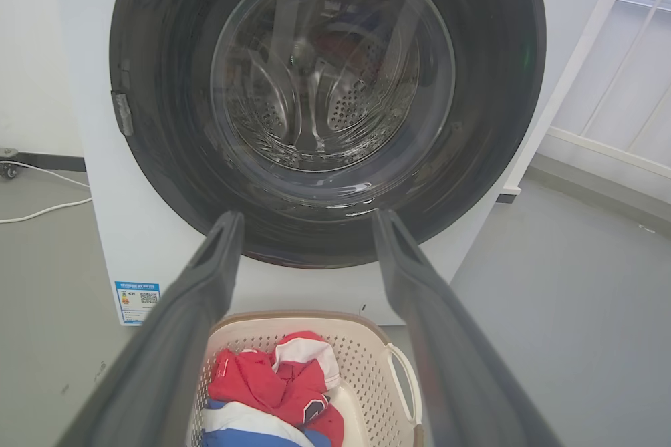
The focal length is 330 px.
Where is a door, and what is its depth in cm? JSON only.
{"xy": [164, 65], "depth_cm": 34.6}
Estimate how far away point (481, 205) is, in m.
0.533
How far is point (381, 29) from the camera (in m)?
0.387
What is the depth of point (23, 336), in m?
0.570
